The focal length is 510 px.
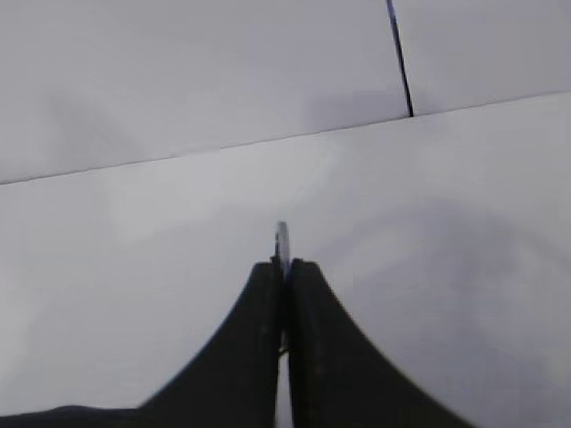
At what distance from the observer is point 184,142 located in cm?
41.0

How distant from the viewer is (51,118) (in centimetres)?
39.8

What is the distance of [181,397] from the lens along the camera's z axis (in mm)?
69

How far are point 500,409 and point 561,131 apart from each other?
17.7 centimetres

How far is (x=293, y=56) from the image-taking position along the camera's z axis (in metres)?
0.33

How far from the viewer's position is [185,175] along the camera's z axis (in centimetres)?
41.2

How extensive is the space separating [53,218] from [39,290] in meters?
0.07

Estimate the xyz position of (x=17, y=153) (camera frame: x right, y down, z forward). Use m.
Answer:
(-0.230, -0.052, 0.439)

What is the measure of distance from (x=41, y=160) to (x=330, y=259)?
279mm

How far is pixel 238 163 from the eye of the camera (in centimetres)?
40.0

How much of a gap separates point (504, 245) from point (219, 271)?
18.1 cm

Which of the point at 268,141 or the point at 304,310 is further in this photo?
the point at 268,141

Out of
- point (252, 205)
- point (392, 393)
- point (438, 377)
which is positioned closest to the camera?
point (392, 393)

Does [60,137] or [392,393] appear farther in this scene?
[60,137]

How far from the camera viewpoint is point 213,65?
1.111 ft

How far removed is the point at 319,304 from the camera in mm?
96

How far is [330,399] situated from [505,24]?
29.2 cm

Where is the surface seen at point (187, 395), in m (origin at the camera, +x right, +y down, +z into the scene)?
(-0.013, 0.024, 0.070)

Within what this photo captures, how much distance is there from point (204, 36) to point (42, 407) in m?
0.26

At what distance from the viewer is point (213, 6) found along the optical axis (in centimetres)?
29.9

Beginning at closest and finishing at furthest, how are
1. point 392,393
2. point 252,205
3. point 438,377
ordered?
point 392,393, point 438,377, point 252,205

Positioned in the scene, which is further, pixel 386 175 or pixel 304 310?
pixel 386 175

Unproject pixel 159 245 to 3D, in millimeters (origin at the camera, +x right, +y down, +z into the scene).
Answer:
(-93, 23, 380)
